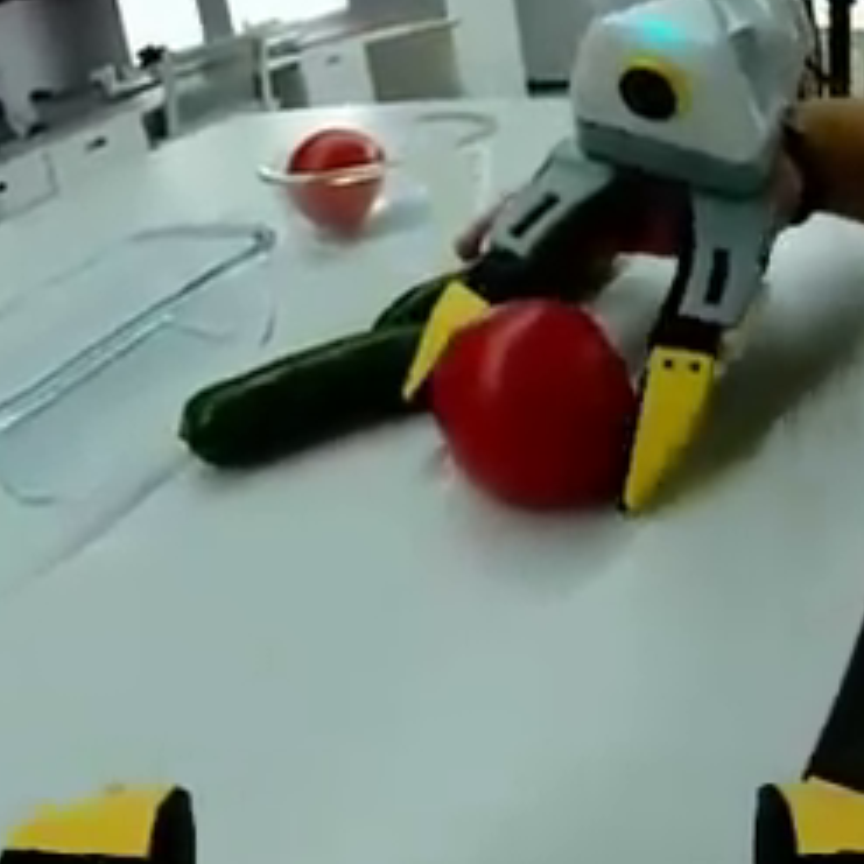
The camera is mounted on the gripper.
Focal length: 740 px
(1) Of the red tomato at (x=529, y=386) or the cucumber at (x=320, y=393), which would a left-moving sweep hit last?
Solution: the cucumber
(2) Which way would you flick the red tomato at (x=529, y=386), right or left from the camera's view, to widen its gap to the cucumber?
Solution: right
